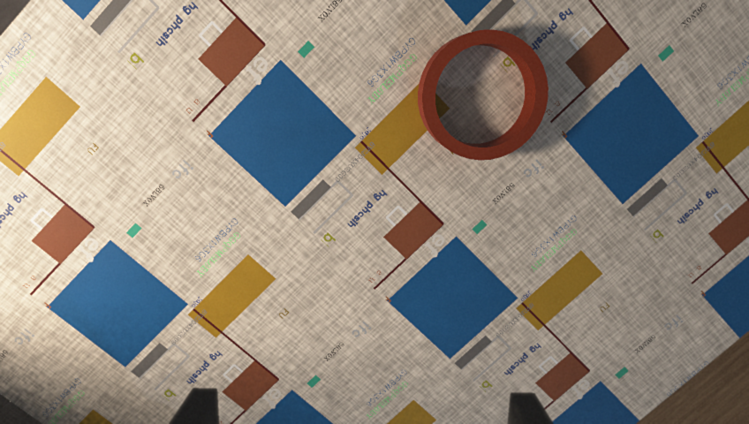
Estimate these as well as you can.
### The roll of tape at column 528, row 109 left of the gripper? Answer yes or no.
No

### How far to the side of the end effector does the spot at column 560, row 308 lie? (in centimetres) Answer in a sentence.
To line the gripper up with the spot at column 560, row 308, it needs to move 17.0 centimetres to the right.

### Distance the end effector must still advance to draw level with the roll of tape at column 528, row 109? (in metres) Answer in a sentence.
In the gripper's forward direction, the gap from the tips to the roll of tape at column 528, row 109 measures 0.309 metres.

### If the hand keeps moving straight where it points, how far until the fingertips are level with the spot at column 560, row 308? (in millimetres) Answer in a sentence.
The fingertips would draw level with the spot at column 560, row 308 after a forward move of 329 millimetres.

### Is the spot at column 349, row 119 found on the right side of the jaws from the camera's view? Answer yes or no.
No

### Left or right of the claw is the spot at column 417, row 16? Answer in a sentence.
To grasp the spot at column 417, row 16, the jaws have to slide right.

